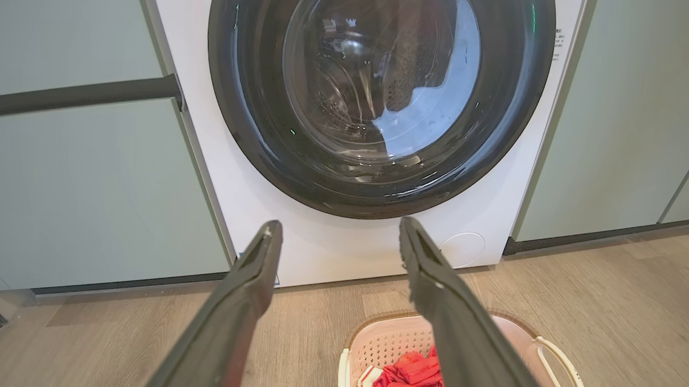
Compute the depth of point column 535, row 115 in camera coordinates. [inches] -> It's about 19.7 inches away.
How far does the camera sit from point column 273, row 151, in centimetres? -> Close to 47.3 centimetres.
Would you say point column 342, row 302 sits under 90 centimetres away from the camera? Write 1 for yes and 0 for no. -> 1
